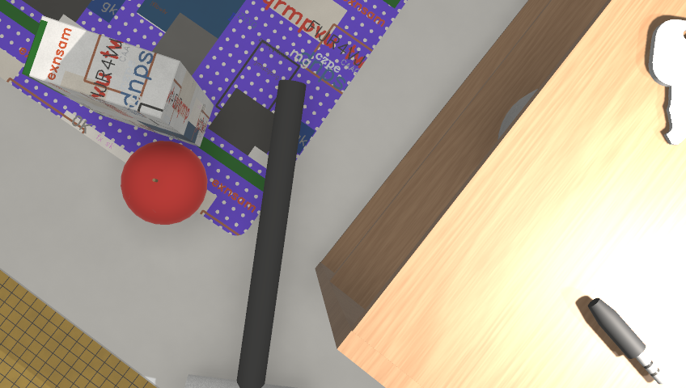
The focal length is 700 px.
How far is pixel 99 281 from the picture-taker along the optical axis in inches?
24.90

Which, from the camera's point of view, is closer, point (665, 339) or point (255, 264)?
point (665, 339)

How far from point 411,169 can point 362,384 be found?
20.2 centimetres

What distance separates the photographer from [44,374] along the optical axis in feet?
3.996

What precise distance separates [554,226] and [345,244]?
1.315ft

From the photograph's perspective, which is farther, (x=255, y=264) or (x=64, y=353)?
(x=64, y=353)

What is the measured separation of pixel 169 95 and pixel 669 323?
33.6 cm

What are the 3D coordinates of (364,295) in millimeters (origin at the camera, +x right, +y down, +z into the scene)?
(13, 63, 439)

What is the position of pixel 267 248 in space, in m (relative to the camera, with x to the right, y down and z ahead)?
(-0.066, 0.048, 0.616)

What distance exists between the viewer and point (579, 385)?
0.801 ft

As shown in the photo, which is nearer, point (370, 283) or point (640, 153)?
point (640, 153)

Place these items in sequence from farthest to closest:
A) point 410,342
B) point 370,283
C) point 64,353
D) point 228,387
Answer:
point 64,353 → point 228,387 → point 370,283 → point 410,342

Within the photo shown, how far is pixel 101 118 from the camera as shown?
63.7cm

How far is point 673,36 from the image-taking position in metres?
0.248

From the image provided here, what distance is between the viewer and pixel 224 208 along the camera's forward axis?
0.641 metres

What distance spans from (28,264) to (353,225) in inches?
11.52

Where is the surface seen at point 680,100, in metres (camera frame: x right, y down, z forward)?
(0.119, -0.033, 0.247)

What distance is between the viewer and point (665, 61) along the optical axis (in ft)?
0.811

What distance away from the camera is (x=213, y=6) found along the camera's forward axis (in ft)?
2.122

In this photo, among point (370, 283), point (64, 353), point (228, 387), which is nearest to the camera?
point (370, 283)

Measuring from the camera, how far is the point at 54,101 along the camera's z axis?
2.084 ft

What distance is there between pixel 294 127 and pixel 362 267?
219mm

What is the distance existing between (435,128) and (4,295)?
91.3cm
